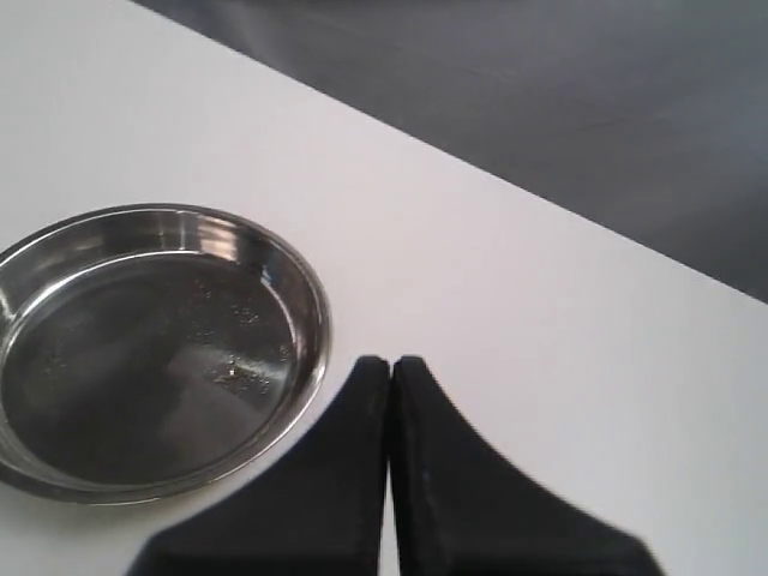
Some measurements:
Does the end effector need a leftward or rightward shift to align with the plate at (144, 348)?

left

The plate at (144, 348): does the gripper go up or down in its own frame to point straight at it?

down

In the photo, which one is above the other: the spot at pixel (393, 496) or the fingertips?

the fingertips

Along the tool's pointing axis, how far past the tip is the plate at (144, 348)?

265 millimeters

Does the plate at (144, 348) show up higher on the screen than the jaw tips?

yes

